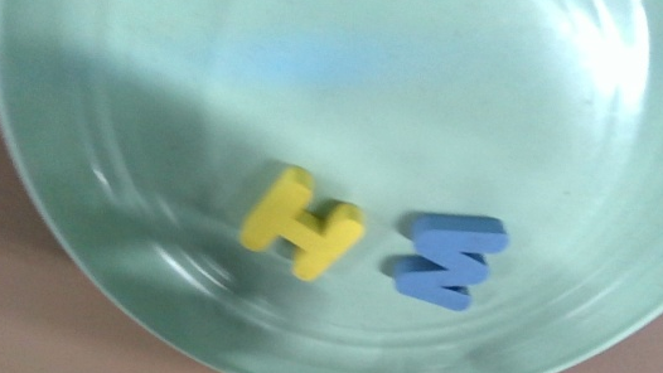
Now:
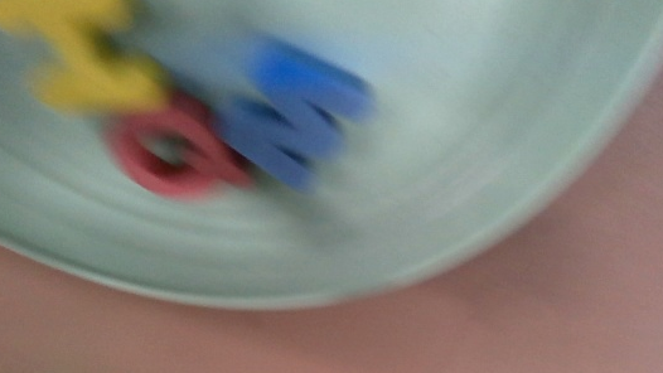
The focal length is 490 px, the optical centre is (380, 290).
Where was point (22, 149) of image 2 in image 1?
[245, 299]
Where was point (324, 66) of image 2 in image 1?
[480, 224]
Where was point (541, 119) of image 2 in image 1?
[657, 250]
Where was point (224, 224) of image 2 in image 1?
[386, 340]
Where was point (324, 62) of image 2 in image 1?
[479, 221]
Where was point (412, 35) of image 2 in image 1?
[550, 197]
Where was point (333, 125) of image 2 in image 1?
[485, 265]
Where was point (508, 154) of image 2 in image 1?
[628, 276]
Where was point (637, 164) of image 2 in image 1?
out of view
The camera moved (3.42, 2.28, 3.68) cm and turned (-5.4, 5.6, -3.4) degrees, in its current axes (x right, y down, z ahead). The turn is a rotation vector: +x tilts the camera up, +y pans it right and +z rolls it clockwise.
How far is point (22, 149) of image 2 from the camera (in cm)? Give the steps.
Match in image 1: (245, 299)
Lens distortion: small
Corrected for the turn = (245, 299) rotated by (5.4, -5.6, 3.4) degrees = (192, 242)
Parallax in x = 192 - 22 = 170 px
Pixels from centre = 192 - 380 = -188 px
Depth = (focal length · move right - pixels from centre · move ahead) / parallax = (490 · 3.42 - (-188) · 3.68) / 170 = (1675.8 - (-691.84)) / 170 = 2367.64 / 170 = 13.9 cm
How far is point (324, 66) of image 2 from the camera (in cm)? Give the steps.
Match in image 1: (480, 224)
Lens distortion: small
Corrected for the turn = (480, 224) rotated by (5.4, -5.6, 3.4) degrees = (437, 182)
Parallax in y = 182 - 66 = 116 px
Pixels from centre = 182 - 290 = -108 px
Depth = (focal length · move down - pixels from centre · move ahead) / parallax = (490 · 2.28 - (-108) · 3.68) / 116 = (1117.2 - (-397.44)) / 116 = 1514.64 / 116 = 13.1 cm
